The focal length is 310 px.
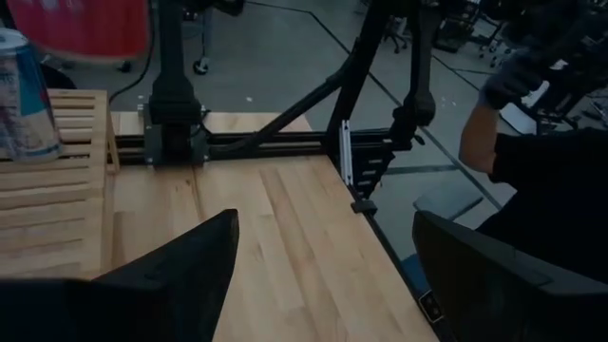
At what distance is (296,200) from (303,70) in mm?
2715

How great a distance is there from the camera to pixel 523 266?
66 millimetres

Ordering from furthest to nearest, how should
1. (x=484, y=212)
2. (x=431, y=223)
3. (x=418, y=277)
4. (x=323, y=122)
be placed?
(x=484, y=212)
(x=323, y=122)
(x=418, y=277)
(x=431, y=223)

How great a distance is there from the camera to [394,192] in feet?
7.079

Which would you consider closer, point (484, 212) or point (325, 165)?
point (325, 165)

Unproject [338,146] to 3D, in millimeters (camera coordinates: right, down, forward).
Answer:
(81, -68, 766)

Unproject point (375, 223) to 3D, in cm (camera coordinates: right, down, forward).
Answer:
(15.1, 10.8, 66.8)

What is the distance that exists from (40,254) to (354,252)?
1.537 ft

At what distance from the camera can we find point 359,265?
1.885 ft

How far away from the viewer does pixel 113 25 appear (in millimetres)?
166

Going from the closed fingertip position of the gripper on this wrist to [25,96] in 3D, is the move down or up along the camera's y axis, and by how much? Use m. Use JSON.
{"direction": "up", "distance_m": 0.100}

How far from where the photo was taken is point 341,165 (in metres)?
0.751

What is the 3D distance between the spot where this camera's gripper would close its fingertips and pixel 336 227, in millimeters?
529

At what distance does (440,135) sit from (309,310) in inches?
112.20

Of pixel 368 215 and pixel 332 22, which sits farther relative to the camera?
pixel 332 22

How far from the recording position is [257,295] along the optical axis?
48.2 centimetres

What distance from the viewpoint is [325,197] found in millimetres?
686

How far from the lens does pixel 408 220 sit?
1.972 metres

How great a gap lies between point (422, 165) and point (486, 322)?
2594 mm

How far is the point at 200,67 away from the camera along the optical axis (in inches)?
102.99

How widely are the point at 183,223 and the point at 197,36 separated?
2939 mm

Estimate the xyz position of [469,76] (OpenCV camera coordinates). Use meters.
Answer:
(2.394, -1.426, 4.462)

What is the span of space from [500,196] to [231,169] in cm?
248.7

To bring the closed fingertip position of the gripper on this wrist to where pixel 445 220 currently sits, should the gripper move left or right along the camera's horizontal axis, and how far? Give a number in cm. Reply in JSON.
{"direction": "right", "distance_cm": 3.4}

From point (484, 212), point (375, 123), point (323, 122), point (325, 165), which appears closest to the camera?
point (325, 165)

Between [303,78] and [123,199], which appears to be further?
[303,78]

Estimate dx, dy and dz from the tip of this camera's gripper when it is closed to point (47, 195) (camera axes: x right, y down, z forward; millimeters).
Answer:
(-290, 4, 221)
